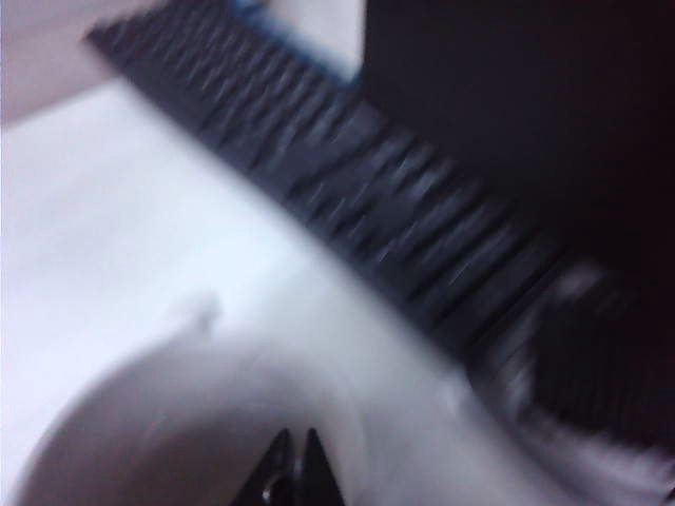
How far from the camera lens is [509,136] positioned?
20.1 cm

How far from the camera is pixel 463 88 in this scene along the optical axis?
0.208 metres

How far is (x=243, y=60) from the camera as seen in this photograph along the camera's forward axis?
395 mm

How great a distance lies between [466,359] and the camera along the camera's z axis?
24.2cm

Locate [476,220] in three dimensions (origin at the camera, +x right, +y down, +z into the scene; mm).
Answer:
(81, -19, 292)

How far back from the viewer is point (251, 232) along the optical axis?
0.318m

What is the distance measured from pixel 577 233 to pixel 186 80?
311mm

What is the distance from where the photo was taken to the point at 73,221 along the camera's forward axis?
322mm

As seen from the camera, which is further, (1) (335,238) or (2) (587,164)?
(1) (335,238)

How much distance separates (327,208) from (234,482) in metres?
0.184

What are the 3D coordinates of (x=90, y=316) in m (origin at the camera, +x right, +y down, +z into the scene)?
(-0.147, 0.038, 0.279)

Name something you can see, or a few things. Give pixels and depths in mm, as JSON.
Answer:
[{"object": "black keyboard", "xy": [348, 201], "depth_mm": 301}]

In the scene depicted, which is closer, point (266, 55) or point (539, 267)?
point (539, 267)

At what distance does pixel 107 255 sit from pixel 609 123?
282 mm

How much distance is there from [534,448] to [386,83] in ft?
0.638

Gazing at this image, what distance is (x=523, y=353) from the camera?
0.259 m

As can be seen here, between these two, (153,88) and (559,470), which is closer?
(559,470)

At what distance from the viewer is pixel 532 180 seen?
0.203 metres
